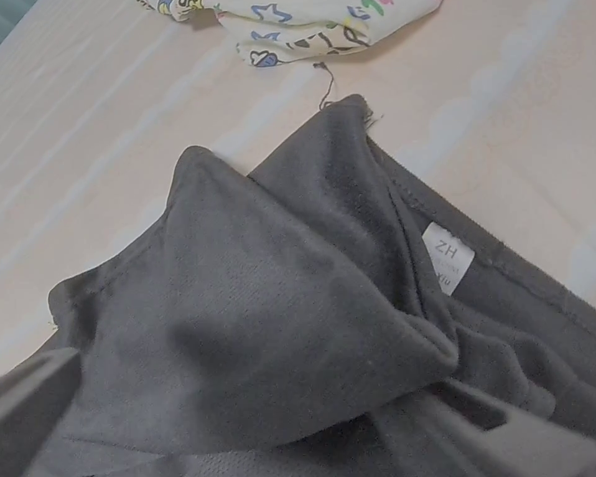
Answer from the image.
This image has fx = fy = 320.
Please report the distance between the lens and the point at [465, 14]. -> 0.147 m
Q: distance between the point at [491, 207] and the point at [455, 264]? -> 0.029 m
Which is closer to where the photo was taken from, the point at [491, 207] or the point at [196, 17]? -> the point at [491, 207]
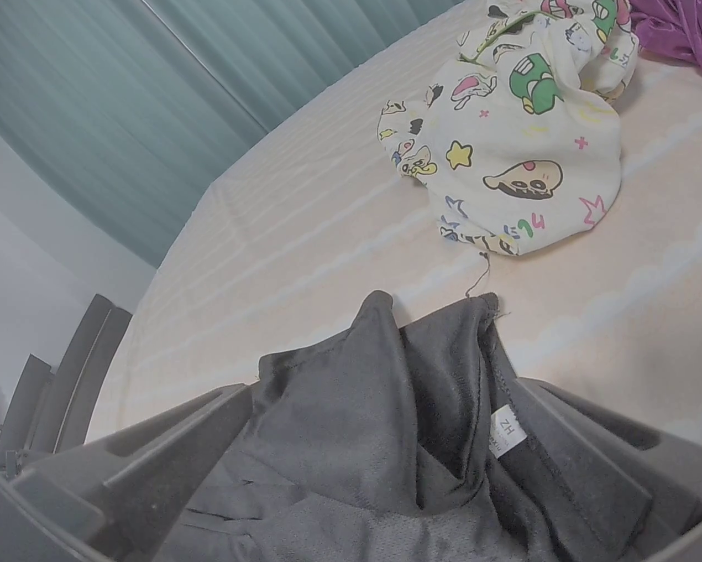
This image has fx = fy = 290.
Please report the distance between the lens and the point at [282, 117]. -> 1.410 m
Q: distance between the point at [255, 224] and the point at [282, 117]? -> 1.198 m
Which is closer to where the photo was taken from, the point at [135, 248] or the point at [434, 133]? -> the point at [434, 133]
